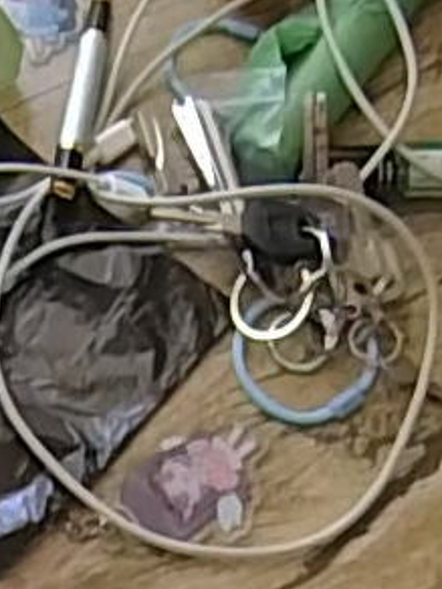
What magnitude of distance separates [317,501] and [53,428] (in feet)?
0.285

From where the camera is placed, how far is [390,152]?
1.376 ft

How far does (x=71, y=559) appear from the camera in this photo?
0.369 m

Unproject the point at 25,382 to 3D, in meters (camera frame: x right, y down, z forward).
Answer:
(-0.065, 0.029, 0.392)

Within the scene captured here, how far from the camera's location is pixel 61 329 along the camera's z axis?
401mm

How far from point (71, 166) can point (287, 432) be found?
0.117m

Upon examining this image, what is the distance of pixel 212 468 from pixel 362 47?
16.9 centimetres

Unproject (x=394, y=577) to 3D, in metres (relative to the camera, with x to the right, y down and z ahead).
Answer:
(0.052, 0.085, 0.376)

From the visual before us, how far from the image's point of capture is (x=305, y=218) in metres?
0.410

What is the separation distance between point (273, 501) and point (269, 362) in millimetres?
47

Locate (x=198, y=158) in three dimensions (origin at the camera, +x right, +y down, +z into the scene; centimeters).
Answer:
(-0.8, -4.9, 42.0)

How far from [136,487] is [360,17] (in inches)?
7.66

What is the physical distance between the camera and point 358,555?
1.244 ft

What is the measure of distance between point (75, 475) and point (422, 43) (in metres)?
0.220

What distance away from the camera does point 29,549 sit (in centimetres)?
36.8

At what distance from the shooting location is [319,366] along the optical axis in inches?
15.92

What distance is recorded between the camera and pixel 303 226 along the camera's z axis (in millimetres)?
408

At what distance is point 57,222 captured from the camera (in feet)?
1.375

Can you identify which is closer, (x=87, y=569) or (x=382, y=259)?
(x=87, y=569)
